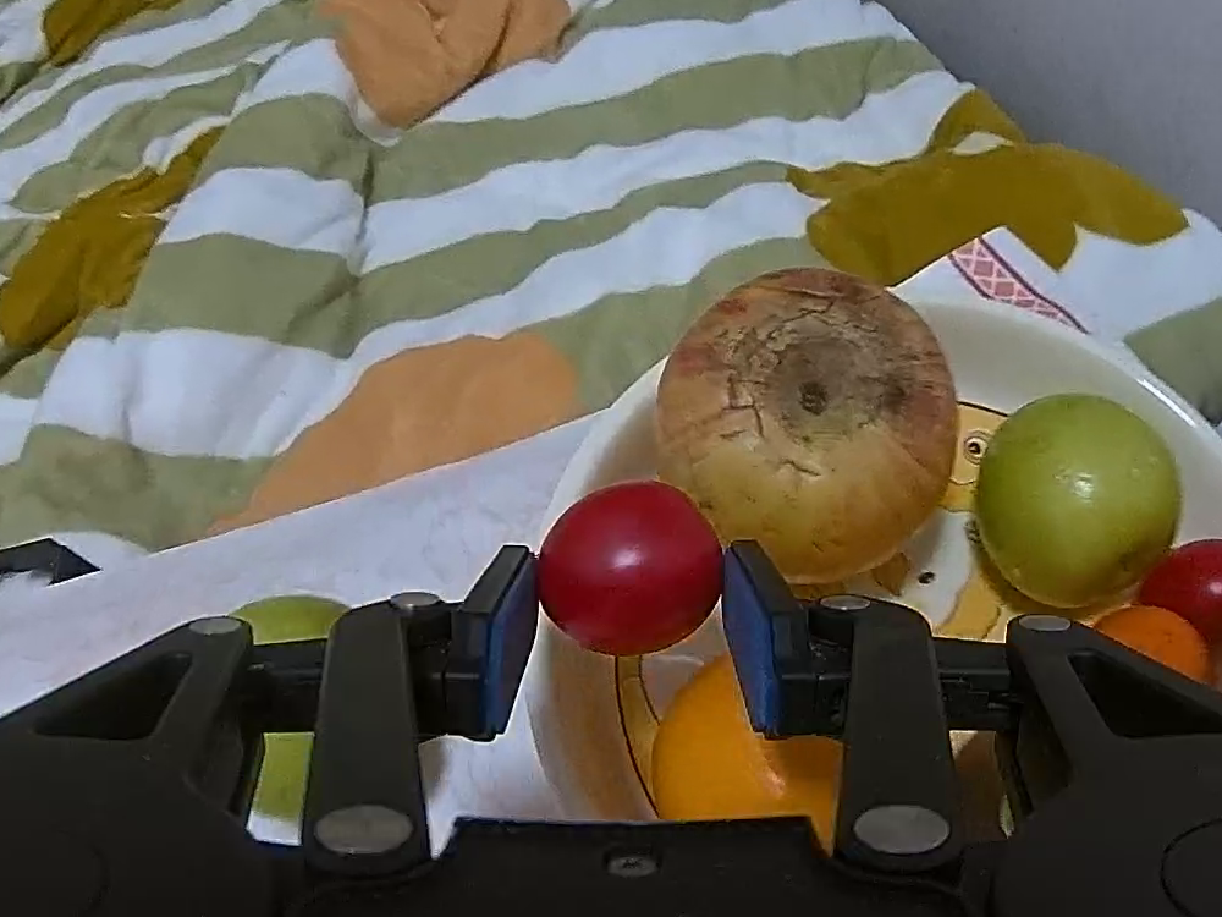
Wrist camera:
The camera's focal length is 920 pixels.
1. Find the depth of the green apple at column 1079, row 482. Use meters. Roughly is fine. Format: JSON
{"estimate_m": 0.20}
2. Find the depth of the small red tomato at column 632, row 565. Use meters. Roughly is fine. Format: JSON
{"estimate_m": 0.15}
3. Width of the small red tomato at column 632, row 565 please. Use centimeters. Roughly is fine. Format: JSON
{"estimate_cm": 3}
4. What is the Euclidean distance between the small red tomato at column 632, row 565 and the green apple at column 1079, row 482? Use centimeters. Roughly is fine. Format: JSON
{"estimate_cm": 12}
